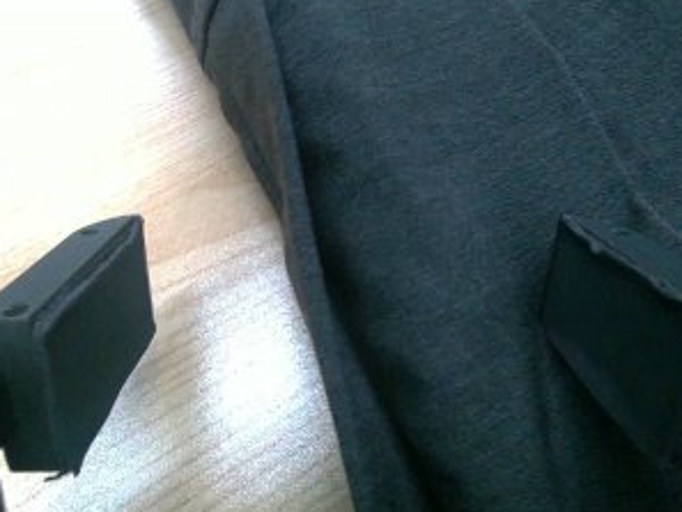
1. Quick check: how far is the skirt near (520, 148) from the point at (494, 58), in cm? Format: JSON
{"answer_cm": 2.7}
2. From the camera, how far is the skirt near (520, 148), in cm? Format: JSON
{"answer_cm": 10.9}
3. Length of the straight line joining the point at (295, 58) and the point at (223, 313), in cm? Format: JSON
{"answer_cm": 5.9}
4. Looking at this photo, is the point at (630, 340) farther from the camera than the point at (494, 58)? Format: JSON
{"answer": false}
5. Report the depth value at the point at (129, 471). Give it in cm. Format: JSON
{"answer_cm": 9.6}
